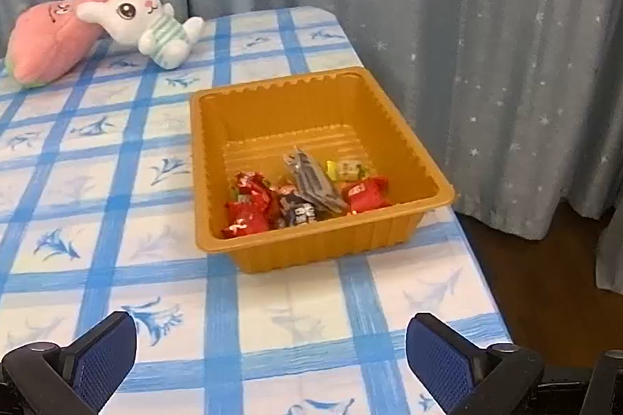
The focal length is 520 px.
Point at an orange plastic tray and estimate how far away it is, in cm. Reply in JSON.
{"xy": [411, 148], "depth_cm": 46.6}
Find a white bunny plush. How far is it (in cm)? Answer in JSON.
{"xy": [146, 23], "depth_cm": 74.5}
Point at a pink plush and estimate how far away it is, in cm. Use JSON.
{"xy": [49, 44], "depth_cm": 74.6}
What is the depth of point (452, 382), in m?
0.101
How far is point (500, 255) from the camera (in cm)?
139.8
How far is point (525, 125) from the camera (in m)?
1.218
